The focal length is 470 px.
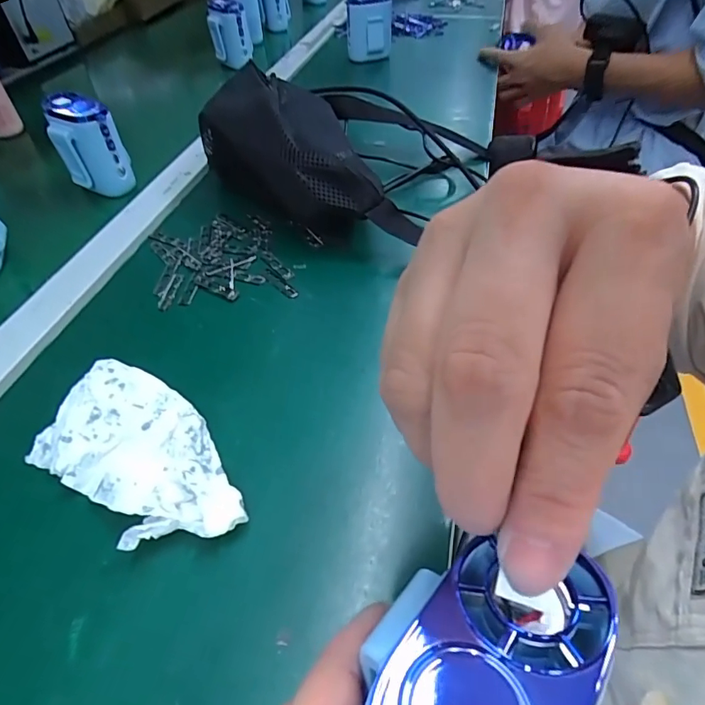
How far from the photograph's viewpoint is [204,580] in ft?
0.740

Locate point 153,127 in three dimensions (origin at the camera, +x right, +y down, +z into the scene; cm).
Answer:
(-46.5, -52.4, 108.6)

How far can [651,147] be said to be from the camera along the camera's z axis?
674 millimetres

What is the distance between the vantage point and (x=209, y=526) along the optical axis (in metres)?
0.228

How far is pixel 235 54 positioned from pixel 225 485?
2.440 ft

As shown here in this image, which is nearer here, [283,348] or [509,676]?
[509,676]

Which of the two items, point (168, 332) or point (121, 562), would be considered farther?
point (168, 332)

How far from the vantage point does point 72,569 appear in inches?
9.06

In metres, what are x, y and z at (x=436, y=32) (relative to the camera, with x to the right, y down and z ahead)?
(0.152, -0.580, 0.844)

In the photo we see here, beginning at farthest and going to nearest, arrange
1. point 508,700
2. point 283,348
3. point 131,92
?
point 131,92 → point 283,348 → point 508,700

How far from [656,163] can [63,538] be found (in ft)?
2.769

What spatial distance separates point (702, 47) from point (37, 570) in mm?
731

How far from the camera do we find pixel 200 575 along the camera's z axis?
0.227m

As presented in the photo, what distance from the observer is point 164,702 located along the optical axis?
195 millimetres

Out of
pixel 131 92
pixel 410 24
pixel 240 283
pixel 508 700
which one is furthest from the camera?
pixel 131 92

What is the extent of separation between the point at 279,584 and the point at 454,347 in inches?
7.13

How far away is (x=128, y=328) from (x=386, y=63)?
2.073 feet

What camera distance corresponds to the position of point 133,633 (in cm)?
21.1

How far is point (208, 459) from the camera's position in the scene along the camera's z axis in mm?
263

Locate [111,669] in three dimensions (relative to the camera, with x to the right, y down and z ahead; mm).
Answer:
(-104, 137, 201)

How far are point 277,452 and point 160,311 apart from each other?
0.163m

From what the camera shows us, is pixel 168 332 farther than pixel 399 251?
No

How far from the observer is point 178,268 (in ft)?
1.284
